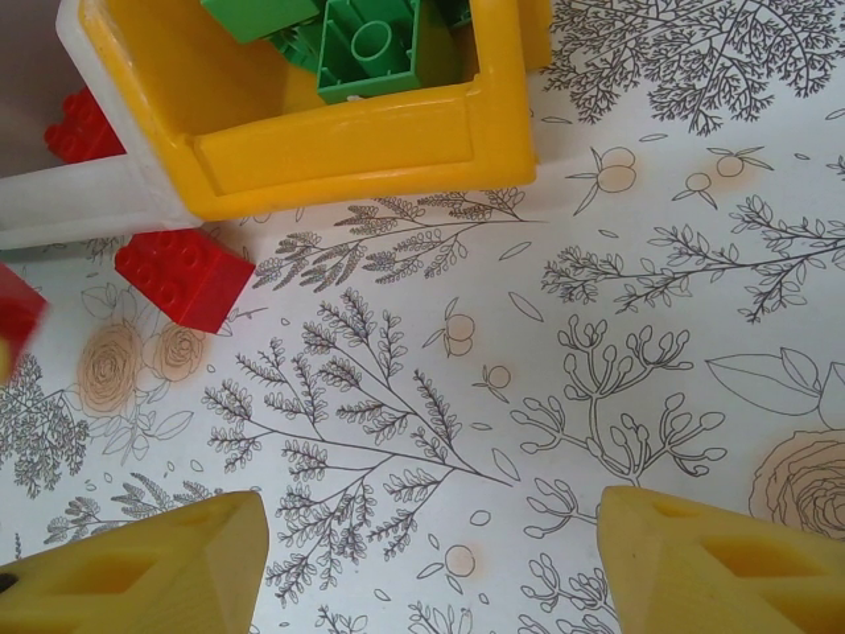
**Question:** What lateral and vertical jog brings the TCP onto the line toward the white bin seen at x=54, y=201?
A. 14.5 cm left / 2.9 cm down B. 14.5 cm right / 2.9 cm up C. 14.5 cm right / 2.9 cm down D. 14.5 cm left / 2.9 cm up
**Answer:** D

**Question:** Give the fingertip-relative position of the red lego seen at x=182, y=271, gripper frame.
A. 9.2 cm left / 0.6 cm up / 11.3 cm forward B. 9.2 cm right / 0.6 cm up / 11.3 cm forward
**Answer:** A

**Question:** In order to align with the green lego seen at x=386, y=46, should the arm translate left or right?
A. left B. right
**Answer:** A

**Question:** What's the left/right, up/down, in/out move that gets the jaws onto the yellow container seen at x=242, y=171?
A. 5.9 cm right / 4.5 cm down / 9.8 cm forward B. 5.9 cm left / 4.5 cm down / 9.8 cm forward C. 5.9 cm right / 4.5 cm up / 9.8 cm forward D. 5.9 cm left / 4.5 cm up / 9.8 cm forward
**Answer:** D

**Question:** Quick check: fingertips to the white bin seen at x=54, y=201, along the approach axis, how far?
A. 13.0 cm B. 23.0 cm
**Answer:** A

